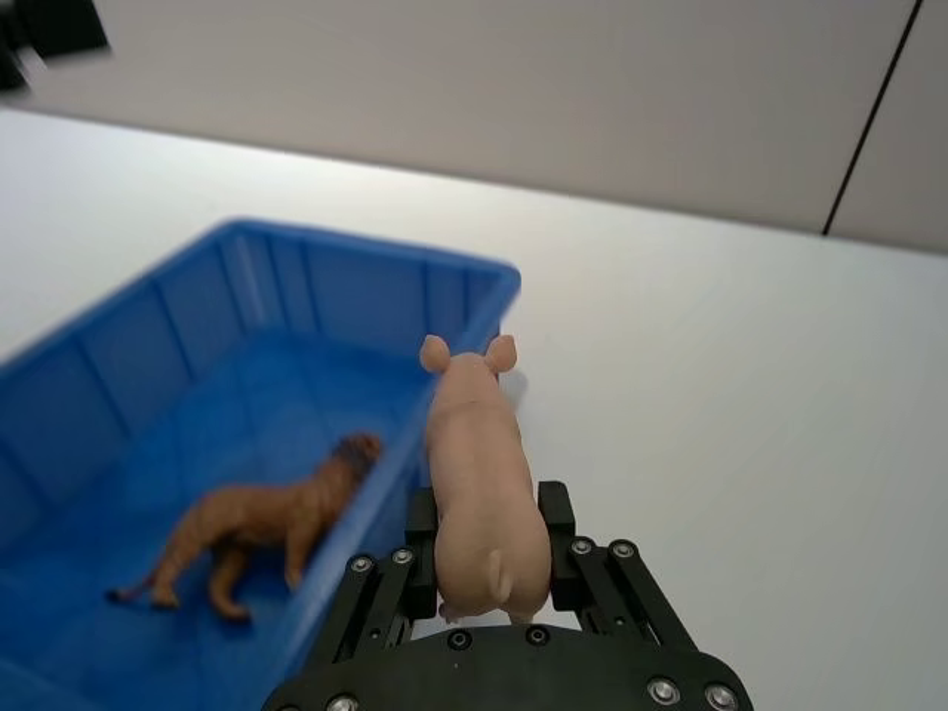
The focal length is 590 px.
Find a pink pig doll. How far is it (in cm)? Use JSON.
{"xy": [477, 474], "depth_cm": 15.7}
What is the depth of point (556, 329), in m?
0.378
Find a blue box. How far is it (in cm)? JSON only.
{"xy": [179, 348], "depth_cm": 31.2}
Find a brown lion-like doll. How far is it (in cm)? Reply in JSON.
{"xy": [268, 522], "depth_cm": 22.4}
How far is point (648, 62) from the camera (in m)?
0.458
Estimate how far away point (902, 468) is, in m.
0.285
